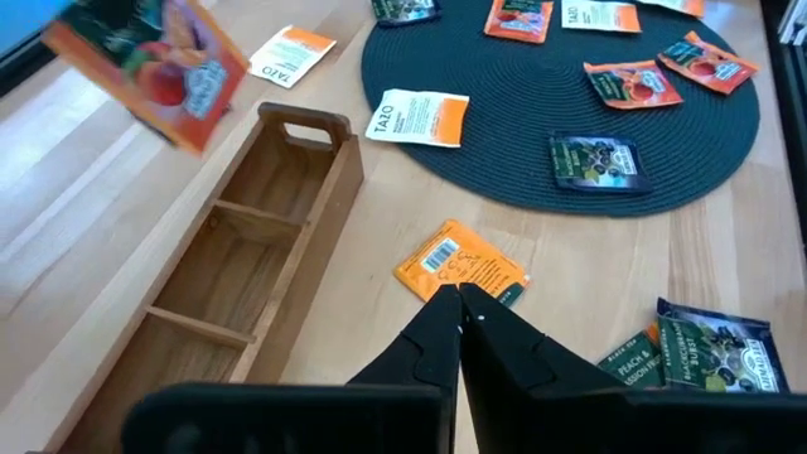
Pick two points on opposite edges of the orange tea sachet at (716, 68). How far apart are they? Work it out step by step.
Actual size ≈ 7.5 cm
Edge pixels: (674, 45), (743, 83)
Apparent size = √((743 − 674)² + (83 − 45)²) = 79 px
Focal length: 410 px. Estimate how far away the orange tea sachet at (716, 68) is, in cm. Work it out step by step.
Depth = focal length × actual size / apparent size = 410 × 7.5 / 79 = 38.9 cm
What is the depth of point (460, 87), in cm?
40.0
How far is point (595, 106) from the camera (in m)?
0.382
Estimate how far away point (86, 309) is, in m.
0.281
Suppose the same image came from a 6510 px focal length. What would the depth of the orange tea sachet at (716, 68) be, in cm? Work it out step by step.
Depth = focal length × actual size / apparent size = 6510 × 7.5 / 79 = 618.0 cm
